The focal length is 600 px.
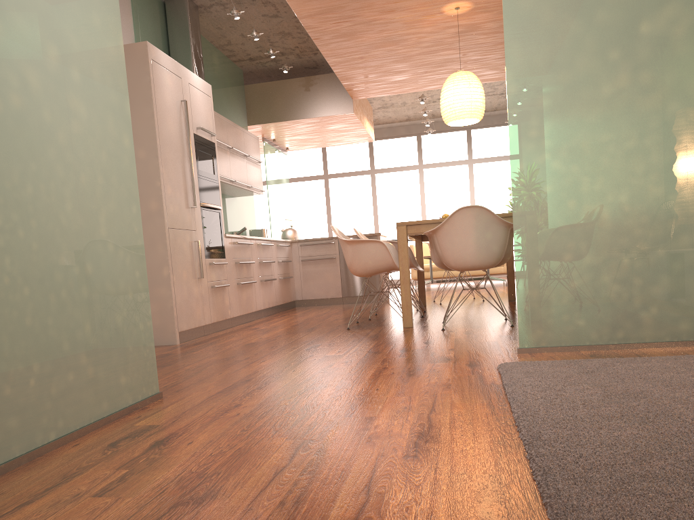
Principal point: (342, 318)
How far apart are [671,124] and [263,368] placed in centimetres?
234

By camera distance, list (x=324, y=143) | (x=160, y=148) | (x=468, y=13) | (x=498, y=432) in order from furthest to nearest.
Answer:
(x=324, y=143) > (x=468, y=13) > (x=160, y=148) > (x=498, y=432)

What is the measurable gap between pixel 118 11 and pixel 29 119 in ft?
2.77

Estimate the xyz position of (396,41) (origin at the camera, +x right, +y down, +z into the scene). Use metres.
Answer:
(0.56, -2.88, 6.23)

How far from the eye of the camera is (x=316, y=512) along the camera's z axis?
1.27 m

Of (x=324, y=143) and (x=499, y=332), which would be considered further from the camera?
(x=324, y=143)

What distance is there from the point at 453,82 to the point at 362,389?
392 cm

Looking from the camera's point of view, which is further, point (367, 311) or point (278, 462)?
point (367, 311)

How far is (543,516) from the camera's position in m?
1.18

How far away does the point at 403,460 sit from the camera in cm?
157

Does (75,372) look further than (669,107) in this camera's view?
No

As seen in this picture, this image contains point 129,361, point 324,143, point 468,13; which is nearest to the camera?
point 129,361

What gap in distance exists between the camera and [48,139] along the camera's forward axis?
1.99 meters

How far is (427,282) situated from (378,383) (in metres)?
7.58

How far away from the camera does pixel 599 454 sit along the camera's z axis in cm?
144

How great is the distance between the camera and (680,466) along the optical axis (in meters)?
1.33

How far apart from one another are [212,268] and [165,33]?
9.13ft

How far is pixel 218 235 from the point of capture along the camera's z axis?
5.56m

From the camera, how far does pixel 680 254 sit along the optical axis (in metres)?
2.89

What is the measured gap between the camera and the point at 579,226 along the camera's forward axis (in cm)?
296

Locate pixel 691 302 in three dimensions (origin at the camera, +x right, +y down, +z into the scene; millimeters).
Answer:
(1692, -76, 2901)

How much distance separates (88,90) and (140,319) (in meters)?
0.90

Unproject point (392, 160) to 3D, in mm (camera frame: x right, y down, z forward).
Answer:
(1061, -3340, 12640)
